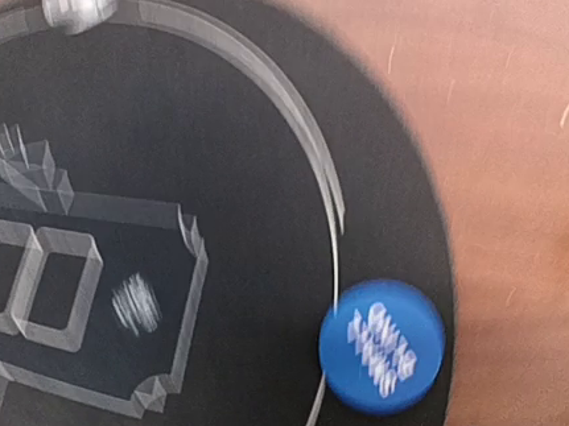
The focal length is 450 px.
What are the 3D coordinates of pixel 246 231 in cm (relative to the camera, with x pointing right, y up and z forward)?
(-1.6, -0.8, 19.0)

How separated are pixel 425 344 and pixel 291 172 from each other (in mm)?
95

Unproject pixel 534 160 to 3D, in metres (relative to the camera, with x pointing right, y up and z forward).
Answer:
(0.127, 0.028, 0.203)

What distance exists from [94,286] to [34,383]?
0.051 meters

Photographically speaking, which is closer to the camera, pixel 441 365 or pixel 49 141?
pixel 441 365

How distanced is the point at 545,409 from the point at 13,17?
0.410 meters

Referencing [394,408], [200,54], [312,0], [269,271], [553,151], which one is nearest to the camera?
[394,408]

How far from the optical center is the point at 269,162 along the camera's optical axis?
0.204 meters

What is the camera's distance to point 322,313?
0.567 ft

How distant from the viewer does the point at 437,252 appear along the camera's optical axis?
18.2 cm

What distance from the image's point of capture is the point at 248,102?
0.221 meters

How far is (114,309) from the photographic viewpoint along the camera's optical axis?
0.176 m

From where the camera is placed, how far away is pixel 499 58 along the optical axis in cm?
23.5

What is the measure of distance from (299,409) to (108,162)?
0.145 m

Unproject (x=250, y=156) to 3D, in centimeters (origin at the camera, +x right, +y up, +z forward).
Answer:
(-1.6, 2.6, 20.7)

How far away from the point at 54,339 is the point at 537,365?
8.13 inches

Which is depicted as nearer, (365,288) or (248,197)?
(365,288)

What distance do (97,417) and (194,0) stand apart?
245mm

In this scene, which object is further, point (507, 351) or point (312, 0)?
point (312, 0)

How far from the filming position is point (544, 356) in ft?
0.528

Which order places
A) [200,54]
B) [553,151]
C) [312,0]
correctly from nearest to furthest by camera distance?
1. [553,151]
2. [200,54]
3. [312,0]

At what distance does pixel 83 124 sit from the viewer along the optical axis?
0.222 meters

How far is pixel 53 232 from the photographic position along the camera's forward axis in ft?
0.635
